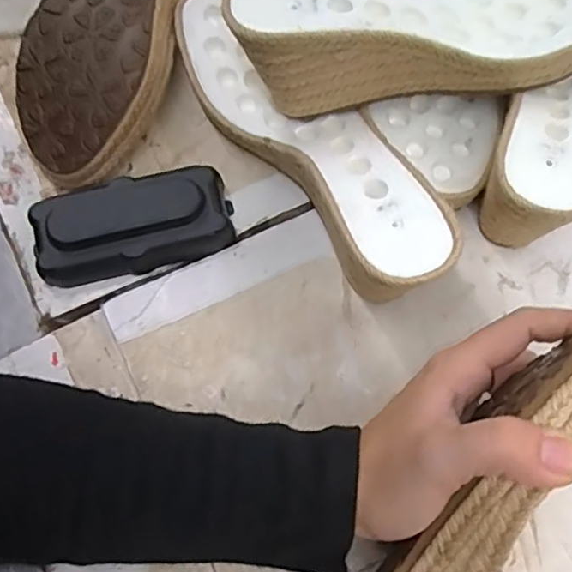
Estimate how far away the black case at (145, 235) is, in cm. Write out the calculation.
Endpoints: (34, 246), (233, 210)
Real size ≈ 11.3 cm
Apparent size = √((233 - 34)² + (246 - 210)²) = 202 px
Focal length ≈ 620 px
Distance from the camera = focal length × real size / apparent size = 620 × 11.3 / 202 = 34.7 cm
